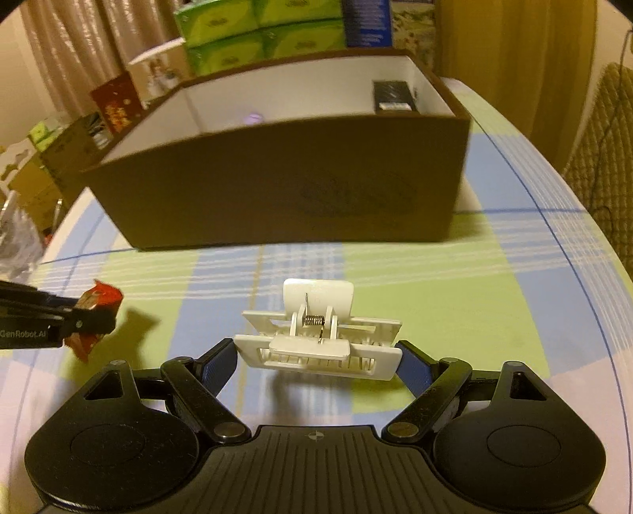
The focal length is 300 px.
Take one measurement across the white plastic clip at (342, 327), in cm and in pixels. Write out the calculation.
True size ≈ 7.1 cm
Edge pixels: (246, 319), (396, 333)
Size in the image = √((396 - 246)² + (333 - 319)²) = 151 px
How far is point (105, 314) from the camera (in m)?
0.183
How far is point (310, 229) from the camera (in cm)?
24.9
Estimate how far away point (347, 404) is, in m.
0.173
